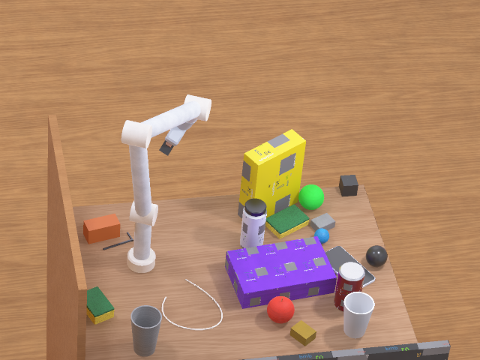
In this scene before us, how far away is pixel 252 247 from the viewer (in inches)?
186.85

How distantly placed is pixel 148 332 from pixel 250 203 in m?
0.488

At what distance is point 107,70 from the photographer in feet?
21.308

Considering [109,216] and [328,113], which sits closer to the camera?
[109,216]

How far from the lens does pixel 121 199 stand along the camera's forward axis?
6.024 metres

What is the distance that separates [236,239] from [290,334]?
355 millimetres

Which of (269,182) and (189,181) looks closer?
(269,182)

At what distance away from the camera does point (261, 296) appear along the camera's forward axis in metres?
4.653

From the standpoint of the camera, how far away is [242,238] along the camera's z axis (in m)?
4.796

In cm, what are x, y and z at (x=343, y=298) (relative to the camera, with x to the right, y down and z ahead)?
(25.9, 29.8, 465.0)

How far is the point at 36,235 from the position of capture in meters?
5.874

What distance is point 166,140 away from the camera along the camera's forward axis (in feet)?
15.488

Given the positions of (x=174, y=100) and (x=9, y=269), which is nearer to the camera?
(x=9, y=269)

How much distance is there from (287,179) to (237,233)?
194mm

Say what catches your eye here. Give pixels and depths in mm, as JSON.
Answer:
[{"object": "ball", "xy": [376, 256], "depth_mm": 4770}, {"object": "block", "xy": [101, 229], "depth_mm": 4772}]

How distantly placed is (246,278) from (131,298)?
0.961 feet

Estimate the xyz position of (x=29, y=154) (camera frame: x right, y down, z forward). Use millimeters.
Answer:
(-698, -86, 6148)

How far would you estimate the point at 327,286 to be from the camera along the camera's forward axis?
4.705 metres
